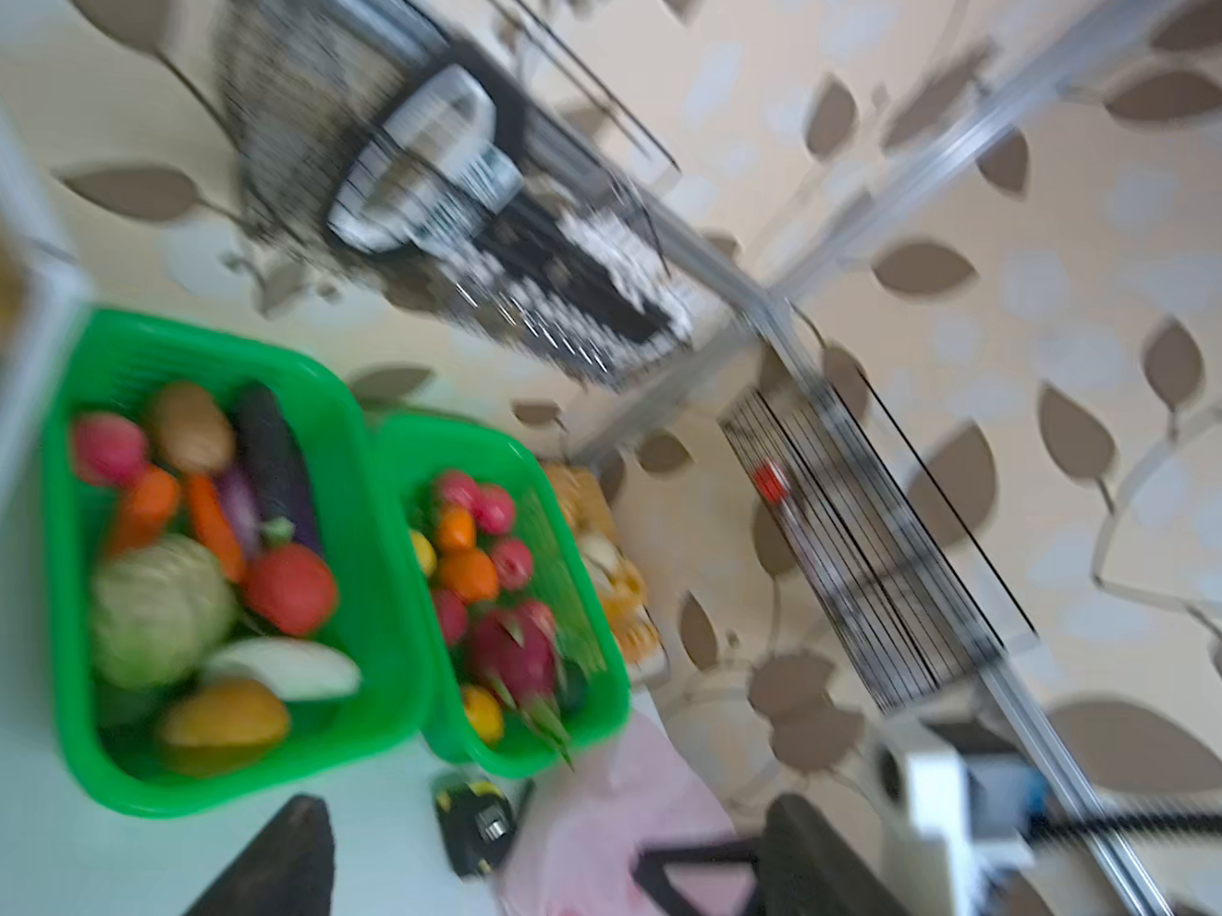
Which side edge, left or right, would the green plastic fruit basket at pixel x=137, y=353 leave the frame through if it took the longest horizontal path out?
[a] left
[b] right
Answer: b
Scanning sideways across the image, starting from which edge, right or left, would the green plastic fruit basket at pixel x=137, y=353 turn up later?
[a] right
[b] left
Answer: a
